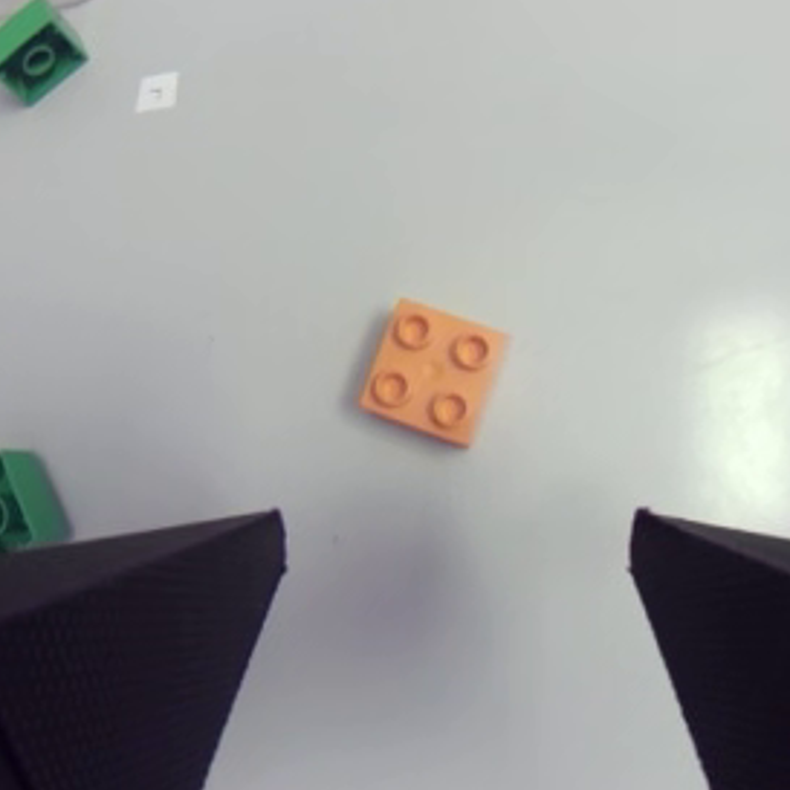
Keeping the square green plastic duplo brick @ (33, 47) where it is, which way must the orange duplo brick @ (438, 351) be moved to reach it, right or left? -> Left
For grasp planning: is the width of the orange duplo brick @ (438, 351) more than 1 centimeter? -> Yes
Hey, in this wrist-cam shot, is the orange duplo brick @ (438, 351) down or up from the square green plastic duplo brick @ (33, 47)? -> Down
